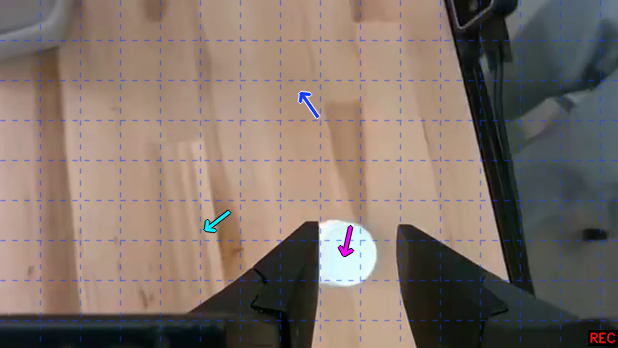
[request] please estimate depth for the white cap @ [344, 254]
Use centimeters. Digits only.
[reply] 22.0
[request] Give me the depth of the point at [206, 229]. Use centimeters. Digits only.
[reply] 27.1
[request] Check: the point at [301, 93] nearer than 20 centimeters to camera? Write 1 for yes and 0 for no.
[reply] 0
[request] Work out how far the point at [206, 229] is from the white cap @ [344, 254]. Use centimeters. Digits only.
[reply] 10.8
